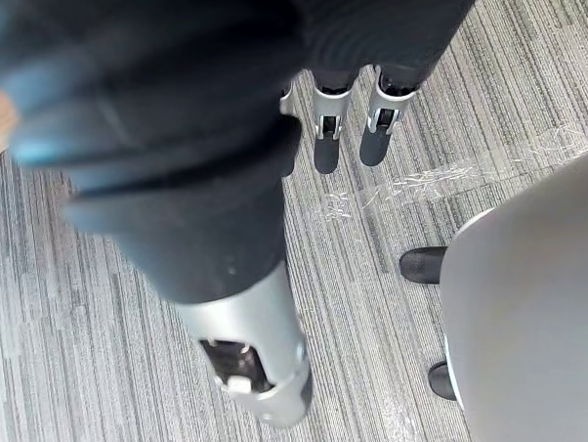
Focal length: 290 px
depth of the point at column 489, row 93 = 54.3 cm
real distance the point at column 251, row 360 to the point at column 367, row 144 = 14.9 cm
the point at column 361, row 343 distance to camera = 57.2 cm
the point at column 408, row 430 depth from viewpoint = 52.9 cm
the point at column 408, row 430 ↔ the point at column 300, row 335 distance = 61.7 cm
range delta the point at column 454, row 74 minus the point at column 300, row 335 = 49.4 cm
the point at column 251, row 360 vs the point at column 367, row 144 nearer camera = the point at column 251, row 360
